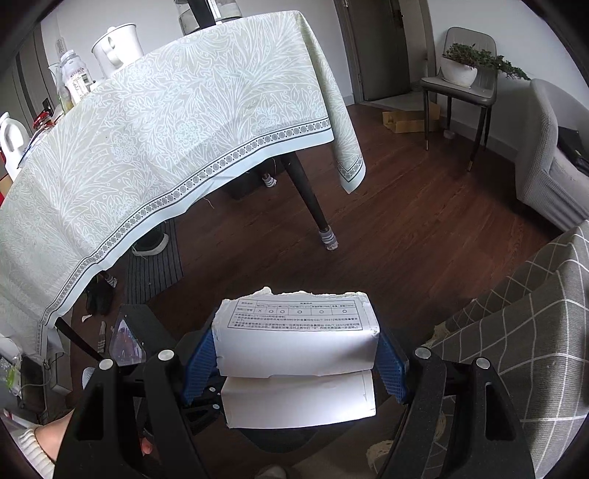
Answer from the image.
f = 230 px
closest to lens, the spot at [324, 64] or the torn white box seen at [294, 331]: the torn white box seen at [294, 331]
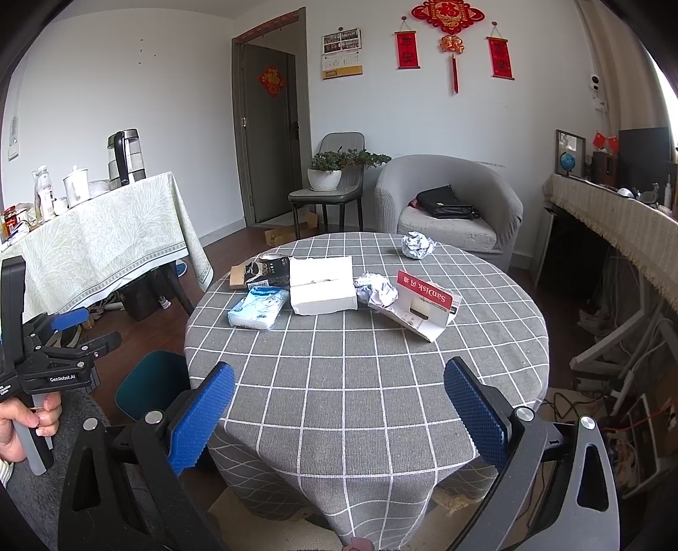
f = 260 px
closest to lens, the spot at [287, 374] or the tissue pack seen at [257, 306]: the spot at [287, 374]
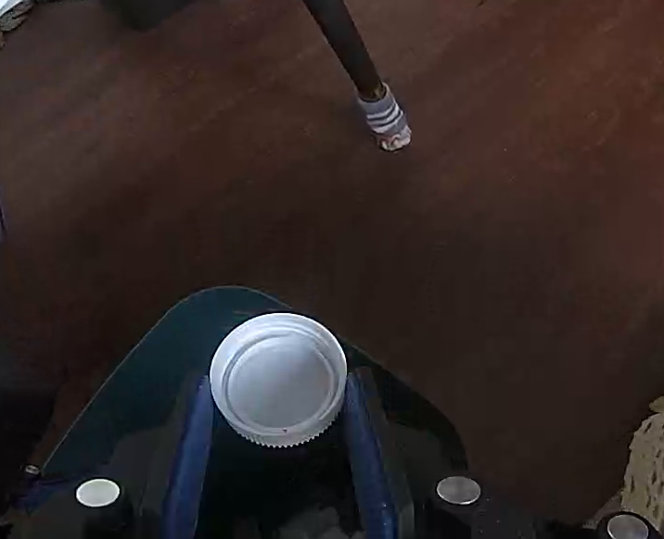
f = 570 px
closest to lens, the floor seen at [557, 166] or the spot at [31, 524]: the spot at [31, 524]
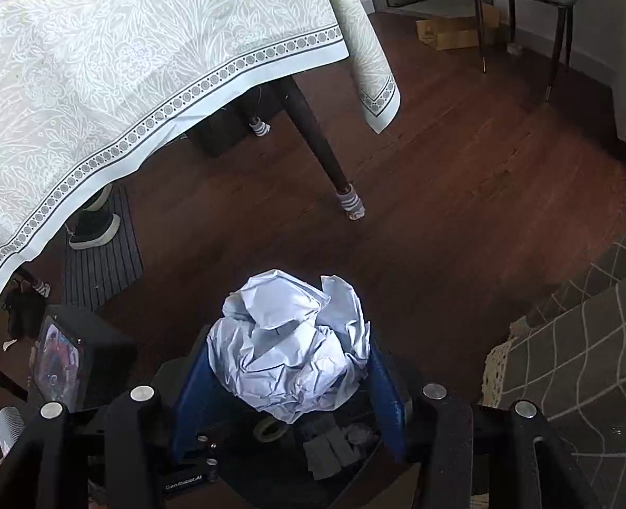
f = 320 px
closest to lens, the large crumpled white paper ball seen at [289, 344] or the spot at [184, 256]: the large crumpled white paper ball seen at [289, 344]
